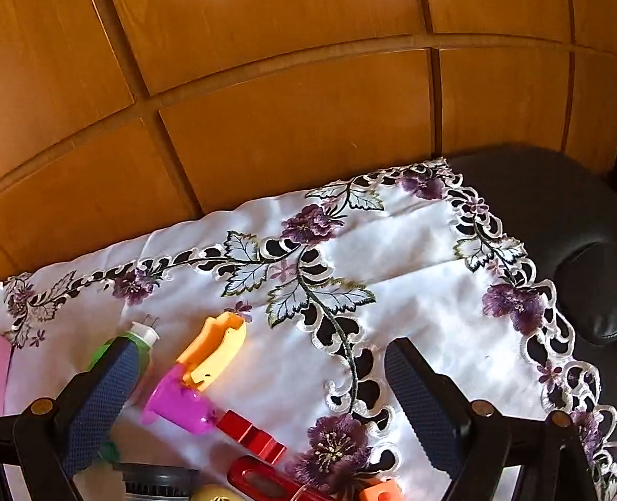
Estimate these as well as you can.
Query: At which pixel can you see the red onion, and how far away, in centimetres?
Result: not in this picture
Query: Find the distance between the spot at pixel (113, 431) and the spot at pixel (358, 193).
Result: 35.1 cm
